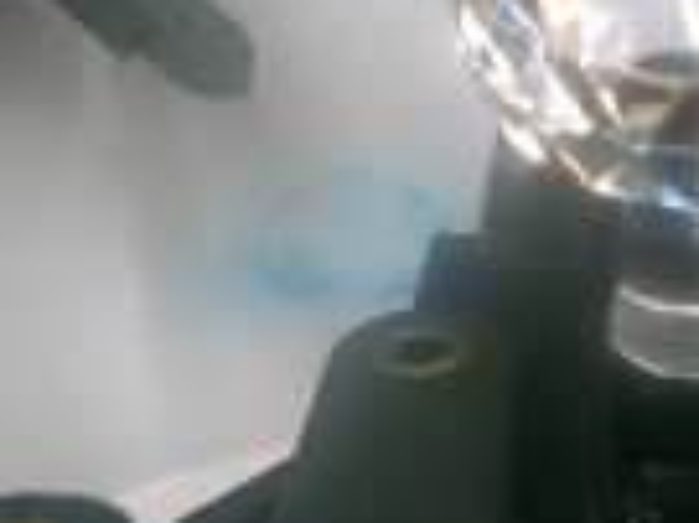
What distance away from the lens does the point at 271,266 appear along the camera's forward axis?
28.9 cm

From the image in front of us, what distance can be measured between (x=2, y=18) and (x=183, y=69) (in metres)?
0.171

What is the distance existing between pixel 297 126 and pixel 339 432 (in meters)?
0.263

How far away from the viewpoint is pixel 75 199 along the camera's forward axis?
0.310 m

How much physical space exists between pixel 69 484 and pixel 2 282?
61 millimetres

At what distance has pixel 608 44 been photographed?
2.69 inches

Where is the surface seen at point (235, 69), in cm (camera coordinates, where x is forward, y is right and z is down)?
(21.3, -2.0, -3.5)

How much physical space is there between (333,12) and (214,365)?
133 mm

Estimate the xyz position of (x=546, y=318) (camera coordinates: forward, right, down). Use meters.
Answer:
(0.074, 0.013, 0.004)

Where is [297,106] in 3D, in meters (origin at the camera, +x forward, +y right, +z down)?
(0.327, -0.013, -0.044)

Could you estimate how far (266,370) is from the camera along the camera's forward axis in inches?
10.60

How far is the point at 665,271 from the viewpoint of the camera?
7.9 centimetres

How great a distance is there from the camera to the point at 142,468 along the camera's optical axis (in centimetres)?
25.6

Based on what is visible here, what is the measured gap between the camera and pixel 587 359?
0.075 m

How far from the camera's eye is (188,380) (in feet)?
0.884

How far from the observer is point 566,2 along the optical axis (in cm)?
7.1

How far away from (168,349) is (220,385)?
0.054ft
